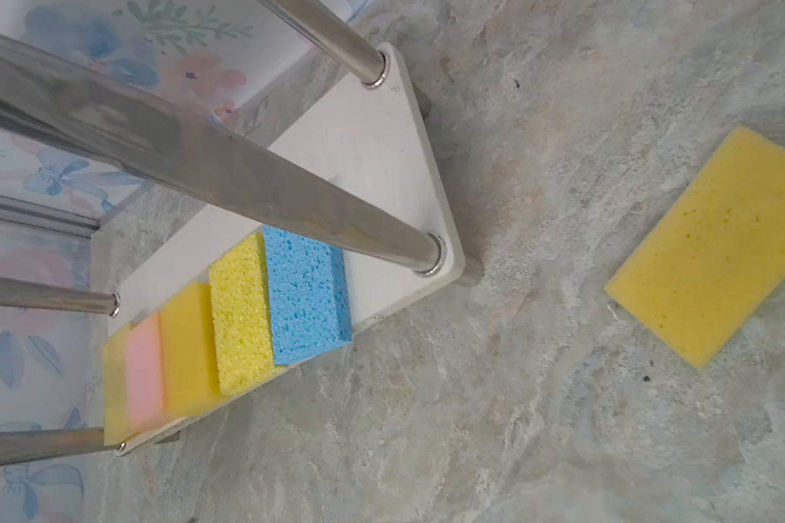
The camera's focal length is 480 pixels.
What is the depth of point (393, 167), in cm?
36.9
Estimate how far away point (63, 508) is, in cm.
77.2
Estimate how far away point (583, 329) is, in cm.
33.6
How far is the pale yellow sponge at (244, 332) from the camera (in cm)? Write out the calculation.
True size ~ 12.3 cm
Endpoints: (232, 249), (252, 386)
Size in pixels = sqrt((252 - 232)**2 + (386 - 249)**2) = 138 px
Depth = focal length * true size / size in pixels = 480 * 12.3 / 138 = 42.8 cm
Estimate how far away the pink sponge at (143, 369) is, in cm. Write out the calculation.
True size ~ 10.5 cm
Endpoints: (139, 324), (149, 429)
Size in pixels = sqrt((149 - 139)**2 + (429 - 324)**2) = 105 px
Depth = focal length * true size / size in pixels = 480 * 10.5 / 105 = 48.0 cm
